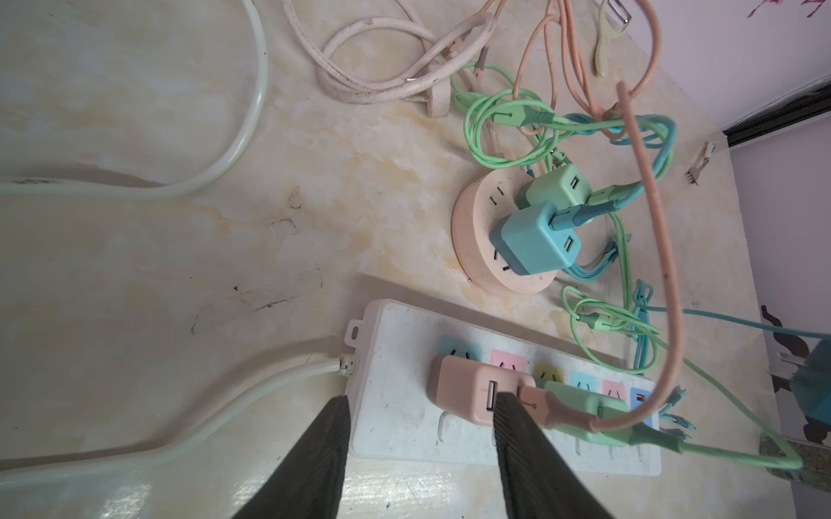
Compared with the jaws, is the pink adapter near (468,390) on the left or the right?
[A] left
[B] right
B
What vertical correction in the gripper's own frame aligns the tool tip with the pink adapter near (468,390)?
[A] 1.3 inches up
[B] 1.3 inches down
B
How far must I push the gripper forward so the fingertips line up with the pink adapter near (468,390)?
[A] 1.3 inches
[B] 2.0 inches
A
